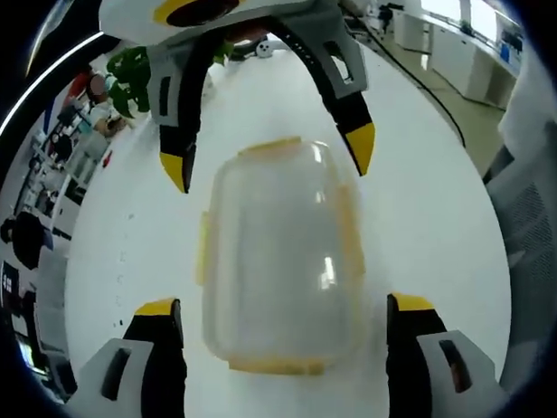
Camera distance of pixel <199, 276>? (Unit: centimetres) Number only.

20.7

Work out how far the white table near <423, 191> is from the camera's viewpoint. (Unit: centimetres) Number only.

17.8

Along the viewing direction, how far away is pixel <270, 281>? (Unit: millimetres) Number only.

184

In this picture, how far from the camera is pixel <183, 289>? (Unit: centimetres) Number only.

20.4

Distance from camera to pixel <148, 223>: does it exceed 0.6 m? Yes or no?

no

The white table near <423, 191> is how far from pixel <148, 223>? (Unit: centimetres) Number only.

40.6

